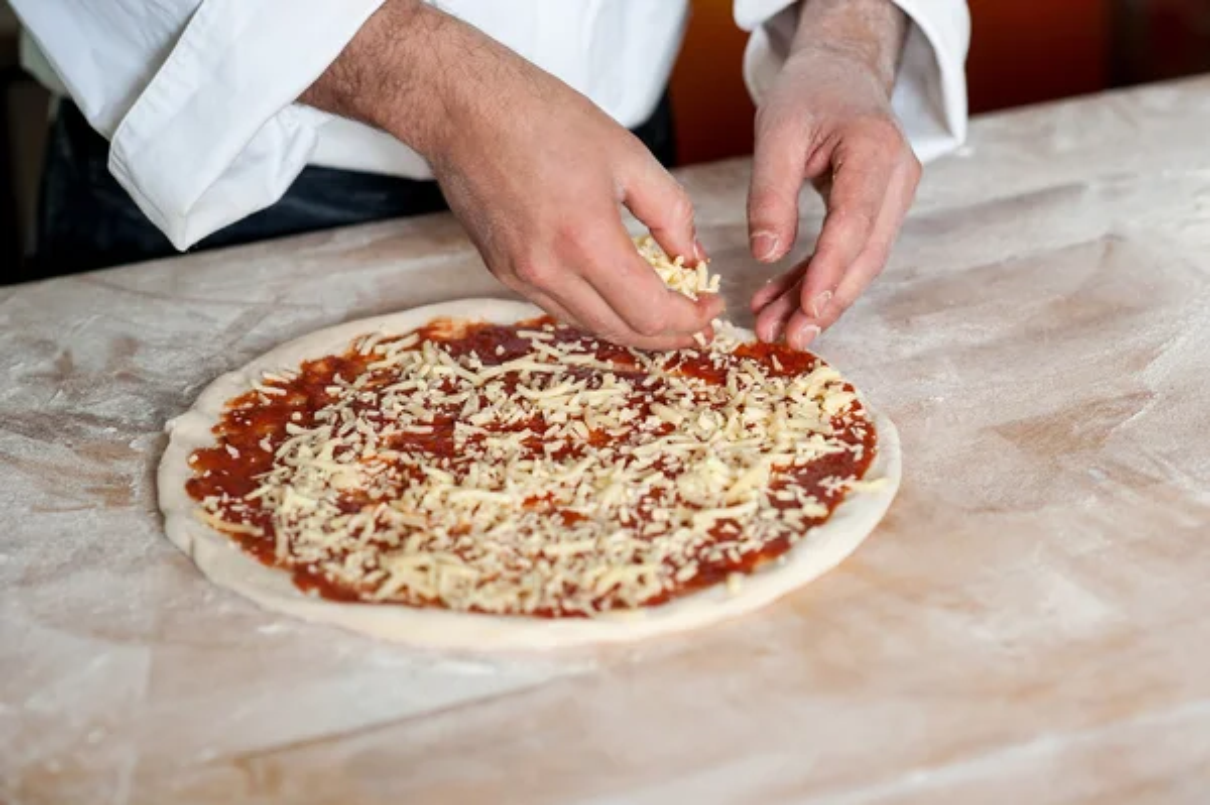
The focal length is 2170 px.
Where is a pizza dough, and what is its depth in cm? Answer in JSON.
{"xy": [487, 626], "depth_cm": 91.5}
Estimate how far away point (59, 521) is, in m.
1.017
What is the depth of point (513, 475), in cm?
99.6
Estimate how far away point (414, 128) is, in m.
1.022
